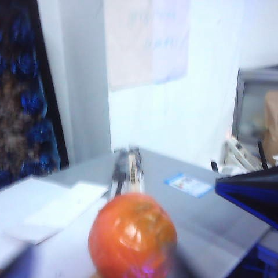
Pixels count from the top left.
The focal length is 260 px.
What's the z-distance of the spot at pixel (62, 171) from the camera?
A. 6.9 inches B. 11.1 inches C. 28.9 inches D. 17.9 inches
D. 17.9 inches
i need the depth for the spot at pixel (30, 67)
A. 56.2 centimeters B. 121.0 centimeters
A. 56.2 centimeters
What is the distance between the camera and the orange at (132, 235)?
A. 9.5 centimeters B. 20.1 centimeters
B. 20.1 centimeters
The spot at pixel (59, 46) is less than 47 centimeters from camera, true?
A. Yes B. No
B. No
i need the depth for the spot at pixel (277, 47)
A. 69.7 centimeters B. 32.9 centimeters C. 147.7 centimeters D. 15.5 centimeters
C. 147.7 centimeters
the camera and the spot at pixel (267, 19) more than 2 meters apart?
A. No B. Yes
A. No
